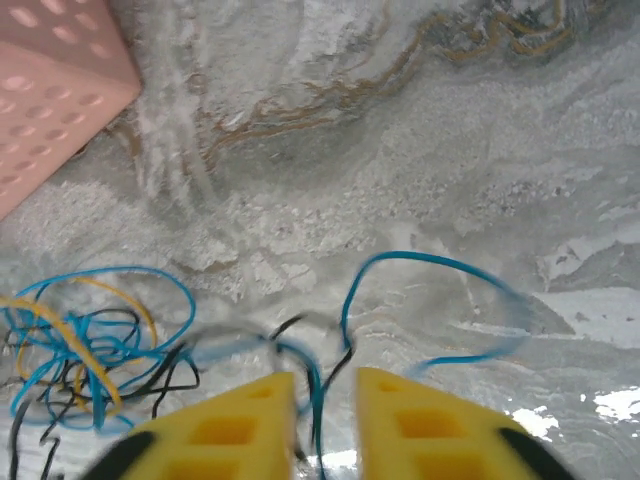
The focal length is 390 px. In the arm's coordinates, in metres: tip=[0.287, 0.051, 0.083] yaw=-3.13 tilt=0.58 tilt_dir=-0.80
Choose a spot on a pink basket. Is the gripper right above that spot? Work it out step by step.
Pink basket: at (70, 79)
Spot straight below the gripper: (394, 324)
Gap right in the picture ≈ -0.121 m
Gap up in the picture ≈ 0.101 m
Picture right, in the arm's axes = (cos(yaw), sin(yaw)) = (cos(-3.13), sin(-3.13)) = (-1.000, -0.012)
Picture up, in the arm's axes = (-sin(yaw), cos(yaw)) = (0.012, -1.000)
Move = gap right * picture right + gap up * picture up = -0.121 * (-1.000, -0.012) + 0.101 * (0.012, -1.000) = (0.122, -0.100) m
New position = tip + move = (0.287, 0.051) + (0.122, -0.100) = (0.409, -0.049) m
Distance to move = sqrt(0.122^2 + (-0.100)^2) = 0.158 m
Lined up (within 0.02 m)? 0.158 >= 0.02, so no
